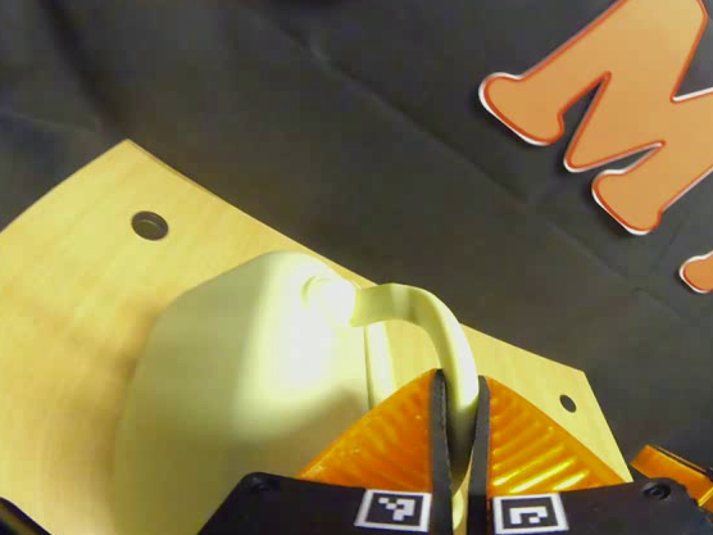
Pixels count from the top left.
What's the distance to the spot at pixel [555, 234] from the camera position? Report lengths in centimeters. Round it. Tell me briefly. The spot at pixel [555, 234] has a depth from the camera of 60 centimeters.
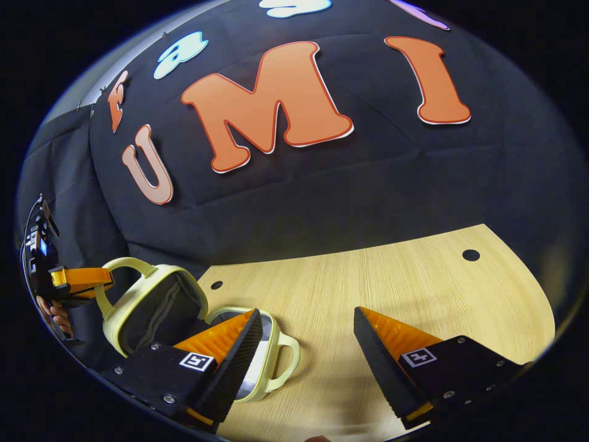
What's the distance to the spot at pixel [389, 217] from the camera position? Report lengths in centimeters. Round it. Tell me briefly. The spot at pixel [389, 217] has a depth from the camera of 48 centimeters.
